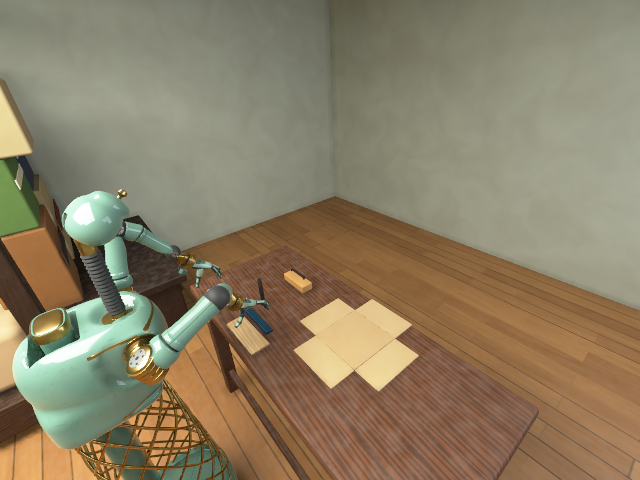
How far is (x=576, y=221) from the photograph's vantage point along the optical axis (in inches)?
98.01

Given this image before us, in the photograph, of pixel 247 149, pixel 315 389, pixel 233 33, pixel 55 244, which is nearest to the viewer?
pixel 315 389

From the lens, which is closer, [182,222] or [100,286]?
[100,286]

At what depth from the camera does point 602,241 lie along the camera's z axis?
2.404 metres

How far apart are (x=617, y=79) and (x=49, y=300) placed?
3823 mm

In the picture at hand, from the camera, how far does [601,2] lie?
1985mm

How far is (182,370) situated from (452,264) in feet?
8.135

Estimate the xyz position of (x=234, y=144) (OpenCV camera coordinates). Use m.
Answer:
(-0.957, -1.069, 3.507)

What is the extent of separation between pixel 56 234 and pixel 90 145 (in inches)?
42.56

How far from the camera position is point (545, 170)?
8.313ft

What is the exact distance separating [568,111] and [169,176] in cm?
348.5

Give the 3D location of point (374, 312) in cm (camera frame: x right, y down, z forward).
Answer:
(23.5, 31.2, 135.0)

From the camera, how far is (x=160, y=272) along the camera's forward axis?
219.8 cm

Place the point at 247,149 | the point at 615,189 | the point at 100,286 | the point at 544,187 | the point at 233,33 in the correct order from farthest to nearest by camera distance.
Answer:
1. the point at 247,149
2. the point at 233,33
3. the point at 544,187
4. the point at 615,189
5. the point at 100,286

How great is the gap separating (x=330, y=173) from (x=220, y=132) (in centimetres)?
172.5

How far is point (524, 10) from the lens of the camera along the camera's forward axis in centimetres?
229.1

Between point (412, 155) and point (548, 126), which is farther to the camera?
point (412, 155)

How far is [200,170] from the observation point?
11.053 feet

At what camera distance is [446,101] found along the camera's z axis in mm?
2964

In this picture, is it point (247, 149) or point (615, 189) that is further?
point (247, 149)

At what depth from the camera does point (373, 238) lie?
3565 millimetres

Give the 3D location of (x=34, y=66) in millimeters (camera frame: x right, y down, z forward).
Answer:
(-2126, -1292, 2332)

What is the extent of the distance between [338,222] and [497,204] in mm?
1772
